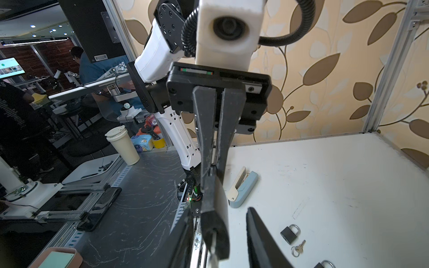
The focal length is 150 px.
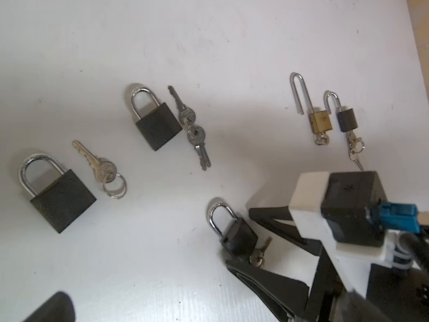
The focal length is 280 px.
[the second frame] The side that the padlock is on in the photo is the left.
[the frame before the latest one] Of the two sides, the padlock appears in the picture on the right.
